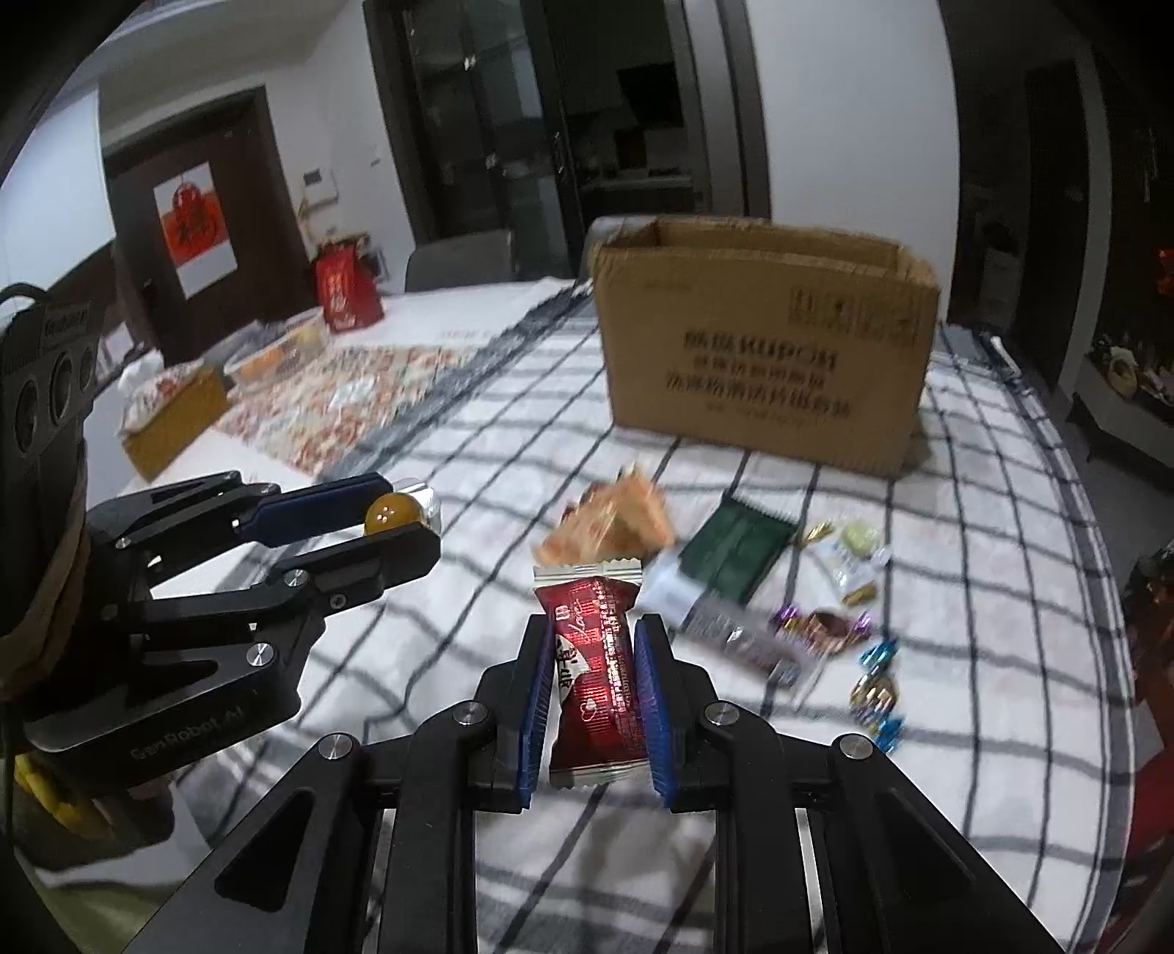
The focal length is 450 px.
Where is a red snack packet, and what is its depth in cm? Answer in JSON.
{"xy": [595, 676], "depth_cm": 11.2}
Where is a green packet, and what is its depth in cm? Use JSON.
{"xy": [742, 555], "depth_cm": 24.5}
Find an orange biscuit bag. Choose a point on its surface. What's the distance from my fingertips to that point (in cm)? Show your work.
Where the fingertips would meet: at (597, 630), depth ≈ 12.9 cm
Orange biscuit bag: at (617, 518), depth ≈ 24.2 cm
Forward = object depth − fingertip depth = 24.2 − 12.9 = 11.3 cm
Right of the fingertips ≈ 1.2 cm
Down from the fingertips ≈ -3.0 cm
Straight-line distance = √(forward² + right² + down²) = √(11.3² + 1.2² + (-3.0)²) = 11.8 cm
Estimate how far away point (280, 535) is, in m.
0.130
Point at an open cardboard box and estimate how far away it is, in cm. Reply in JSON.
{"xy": [764, 368], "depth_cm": 27.0}
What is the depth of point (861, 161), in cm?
82.4
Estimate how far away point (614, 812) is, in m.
0.164
